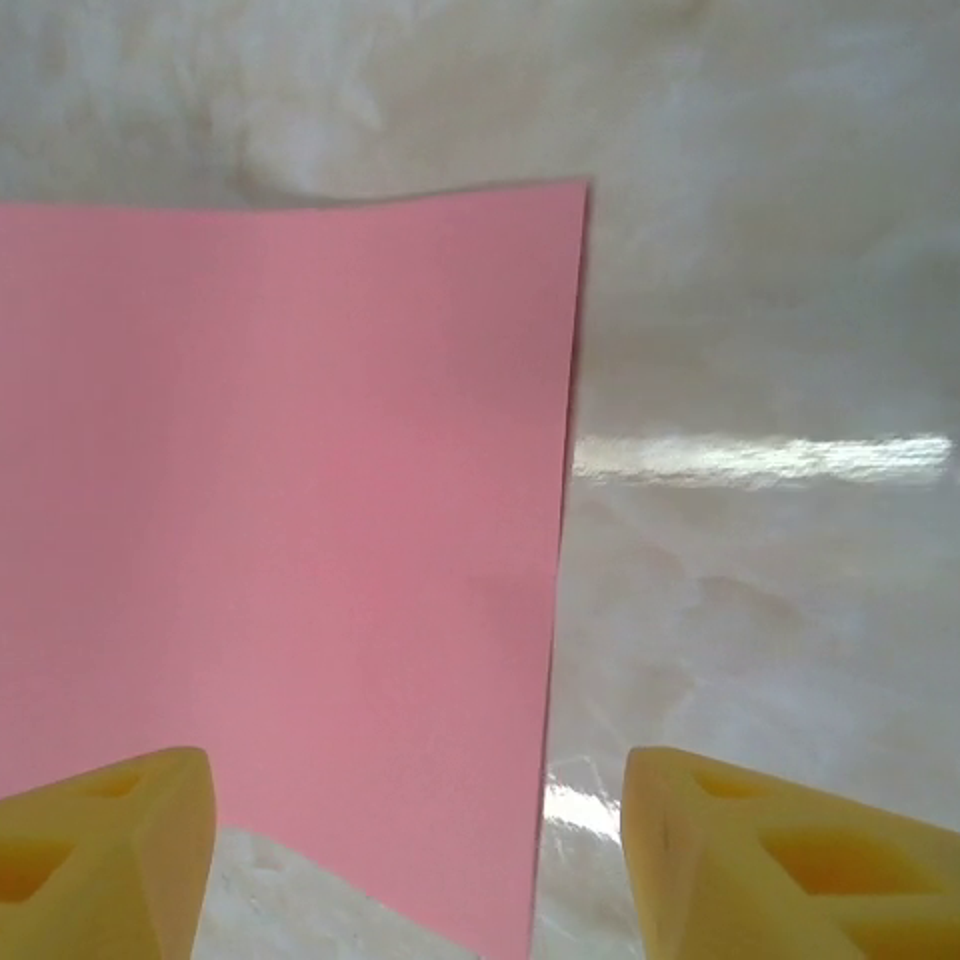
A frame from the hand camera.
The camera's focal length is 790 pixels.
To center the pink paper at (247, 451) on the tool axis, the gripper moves 5.1 centimeters to the left and 2.1 centimeters down.
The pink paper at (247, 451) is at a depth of 23.9 centimeters.
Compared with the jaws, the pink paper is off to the left.
